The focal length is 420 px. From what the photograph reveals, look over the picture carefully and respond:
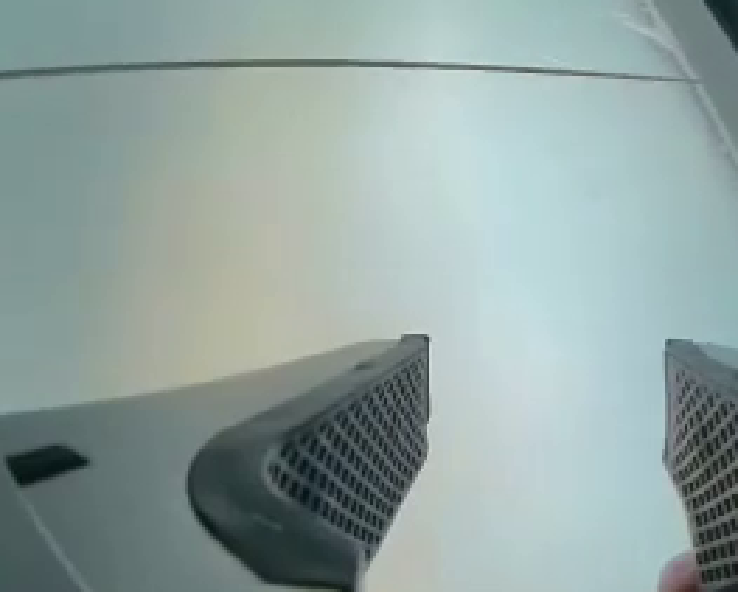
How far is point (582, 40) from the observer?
20.2 centimetres

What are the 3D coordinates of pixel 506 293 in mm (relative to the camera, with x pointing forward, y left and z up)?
(167, -53, -1)

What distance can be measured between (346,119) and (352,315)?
83 millimetres

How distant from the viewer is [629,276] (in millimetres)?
171

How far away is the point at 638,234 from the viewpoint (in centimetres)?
17.6

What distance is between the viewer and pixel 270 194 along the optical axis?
169 millimetres

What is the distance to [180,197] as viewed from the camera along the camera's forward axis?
0.545 feet

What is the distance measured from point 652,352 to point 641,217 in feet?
0.22

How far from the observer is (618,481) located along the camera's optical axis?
0.15m

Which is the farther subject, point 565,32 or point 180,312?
point 565,32

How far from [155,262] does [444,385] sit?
0.363 feet

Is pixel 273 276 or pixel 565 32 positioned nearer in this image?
pixel 273 276

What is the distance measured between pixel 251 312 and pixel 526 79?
0.558 ft

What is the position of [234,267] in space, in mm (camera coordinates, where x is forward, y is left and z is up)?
(163, 48, 9)

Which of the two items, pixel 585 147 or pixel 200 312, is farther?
pixel 585 147

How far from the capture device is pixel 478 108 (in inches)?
7.27

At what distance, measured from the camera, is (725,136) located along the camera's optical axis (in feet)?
0.62

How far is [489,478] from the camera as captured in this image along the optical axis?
6.03 inches

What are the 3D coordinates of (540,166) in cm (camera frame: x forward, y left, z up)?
(18.0, -7.8, 5.8)

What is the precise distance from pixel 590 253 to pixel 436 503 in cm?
11.8

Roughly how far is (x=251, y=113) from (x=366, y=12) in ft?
0.27
